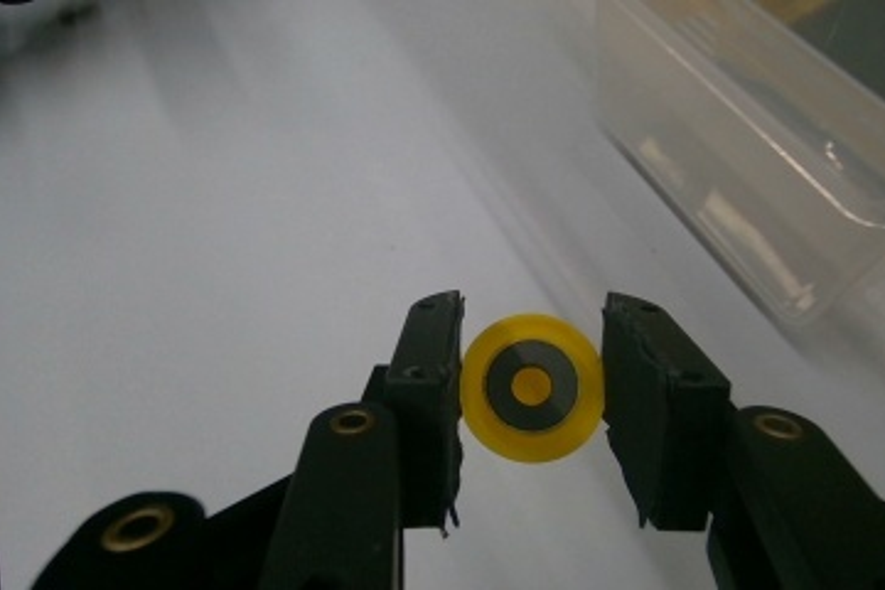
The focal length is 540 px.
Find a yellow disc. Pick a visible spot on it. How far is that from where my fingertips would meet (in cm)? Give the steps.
Where the fingertips would meet: pixel (520, 326), depth ≈ 11.2 cm
Yellow disc: pixel (532, 369), depth ≈ 9.0 cm
Ahead = object depth − fingertip depth = 9.0 − 11.2 = -2.2 cm
Right of the fingertips ≈ 0.0 cm
Down from the fingertips ≈ 0.6 cm
Distance = √(ahead² + right² + down²) = √((-2.2)² + 0.0² + 0.6²) = 2.3 cm
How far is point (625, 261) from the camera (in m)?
0.207
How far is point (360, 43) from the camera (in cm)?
28.3
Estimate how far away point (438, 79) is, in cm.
26.3
